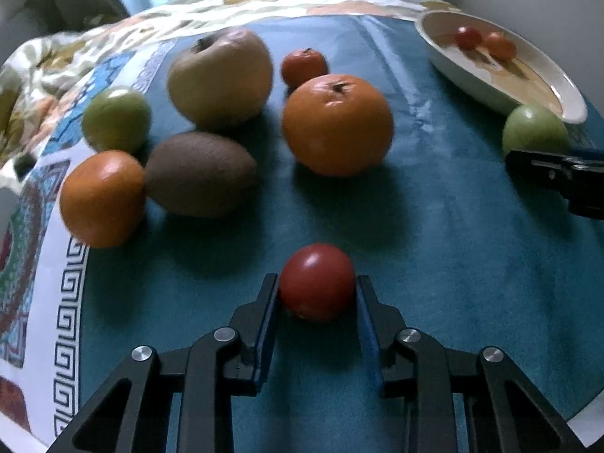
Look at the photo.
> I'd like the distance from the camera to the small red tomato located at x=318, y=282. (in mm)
104
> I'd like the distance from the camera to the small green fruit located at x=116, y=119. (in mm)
140
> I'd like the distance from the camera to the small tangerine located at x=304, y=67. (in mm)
182
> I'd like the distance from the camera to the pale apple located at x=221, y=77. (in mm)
137
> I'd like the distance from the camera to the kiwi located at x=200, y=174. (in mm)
125
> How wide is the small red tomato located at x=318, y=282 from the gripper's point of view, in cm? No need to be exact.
3
